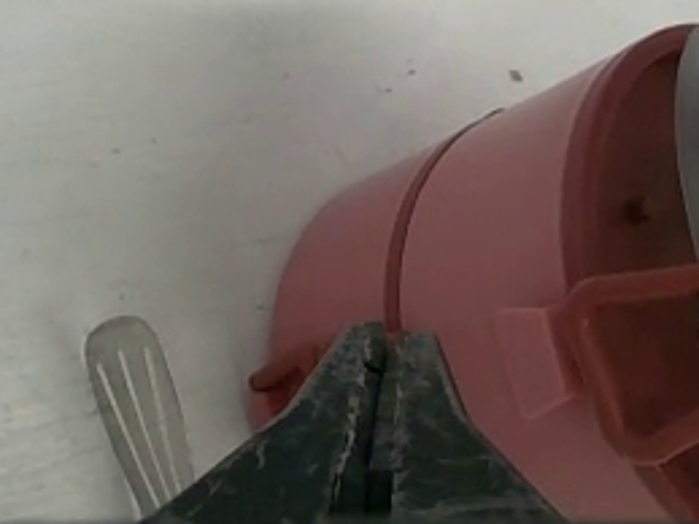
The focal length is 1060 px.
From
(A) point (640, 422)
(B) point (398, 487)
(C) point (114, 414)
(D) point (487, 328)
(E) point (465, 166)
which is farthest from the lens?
(C) point (114, 414)

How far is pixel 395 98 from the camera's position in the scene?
39.3cm

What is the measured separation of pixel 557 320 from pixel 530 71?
239 mm

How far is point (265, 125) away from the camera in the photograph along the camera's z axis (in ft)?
1.176

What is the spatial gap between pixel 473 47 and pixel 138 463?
21.6 cm

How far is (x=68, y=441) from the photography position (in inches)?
11.69

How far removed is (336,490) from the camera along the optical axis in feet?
0.291

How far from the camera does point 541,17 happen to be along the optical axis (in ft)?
1.484

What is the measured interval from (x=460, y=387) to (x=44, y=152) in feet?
0.470

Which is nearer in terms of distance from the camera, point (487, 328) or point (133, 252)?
point (487, 328)

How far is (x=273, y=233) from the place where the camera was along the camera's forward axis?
1.146 feet

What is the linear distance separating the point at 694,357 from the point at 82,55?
20.6cm

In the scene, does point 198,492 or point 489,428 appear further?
point 489,428

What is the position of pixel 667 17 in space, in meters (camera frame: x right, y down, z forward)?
(0.157, -0.120, 0.508)

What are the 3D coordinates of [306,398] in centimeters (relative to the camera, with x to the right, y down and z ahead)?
(-0.4, 1.5, 11.4)

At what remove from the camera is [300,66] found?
1.222ft

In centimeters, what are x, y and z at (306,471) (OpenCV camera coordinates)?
(-0.4, 1.8, 9.3)

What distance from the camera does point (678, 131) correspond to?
0.224m

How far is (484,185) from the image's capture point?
0.259 m

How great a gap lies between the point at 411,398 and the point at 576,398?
119 mm

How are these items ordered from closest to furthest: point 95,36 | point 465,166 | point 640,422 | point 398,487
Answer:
1. point 398,487
2. point 640,422
3. point 465,166
4. point 95,36

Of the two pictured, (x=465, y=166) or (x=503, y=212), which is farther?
(x=465, y=166)

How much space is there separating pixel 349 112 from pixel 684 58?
0.530 feet
